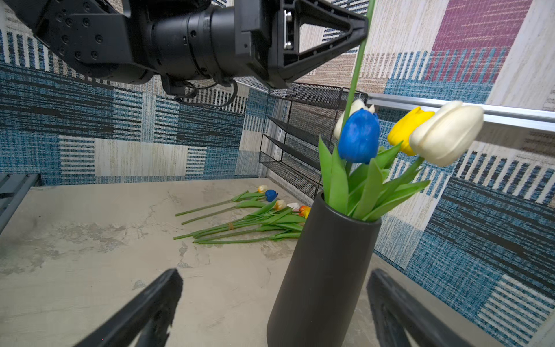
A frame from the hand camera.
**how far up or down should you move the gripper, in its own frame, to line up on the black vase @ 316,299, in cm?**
12.1 cm down.

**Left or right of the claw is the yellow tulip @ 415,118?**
Right.

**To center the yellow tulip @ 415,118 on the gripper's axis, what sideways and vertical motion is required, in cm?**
14.0 cm right / 4.4 cm up.

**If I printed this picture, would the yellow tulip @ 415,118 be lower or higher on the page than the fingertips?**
Higher.

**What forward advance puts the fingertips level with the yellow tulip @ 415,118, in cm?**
12.9 cm.

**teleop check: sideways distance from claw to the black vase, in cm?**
4.7 cm right.

